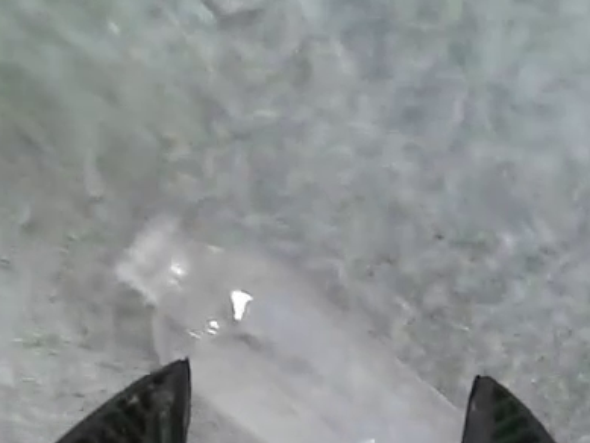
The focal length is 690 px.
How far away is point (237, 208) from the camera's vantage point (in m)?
0.19

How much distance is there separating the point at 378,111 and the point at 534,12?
42 millimetres

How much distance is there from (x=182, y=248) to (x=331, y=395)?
0.225ft

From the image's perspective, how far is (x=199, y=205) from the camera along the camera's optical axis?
18.8cm

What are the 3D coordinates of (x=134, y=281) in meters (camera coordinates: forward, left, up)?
(0.198, 0.047, -0.018)

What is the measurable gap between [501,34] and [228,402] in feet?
0.43

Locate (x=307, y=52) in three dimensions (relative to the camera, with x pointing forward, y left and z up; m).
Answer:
(0.174, -0.003, 0.041)

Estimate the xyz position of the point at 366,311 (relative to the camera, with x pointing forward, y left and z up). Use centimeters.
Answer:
(20.3, -2.1, -2.7)

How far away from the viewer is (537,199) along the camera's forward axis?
19.1 centimetres

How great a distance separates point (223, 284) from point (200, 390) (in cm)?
4.0

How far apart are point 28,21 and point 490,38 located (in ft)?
0.37

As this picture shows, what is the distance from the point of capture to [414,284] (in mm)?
200

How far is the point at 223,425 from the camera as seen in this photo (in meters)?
0.22

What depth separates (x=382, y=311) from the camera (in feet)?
0.67

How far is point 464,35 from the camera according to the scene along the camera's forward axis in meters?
0.17

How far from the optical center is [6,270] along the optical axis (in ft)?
0.63

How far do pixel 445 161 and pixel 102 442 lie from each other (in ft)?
0.39

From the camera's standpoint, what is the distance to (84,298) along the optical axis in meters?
0.20
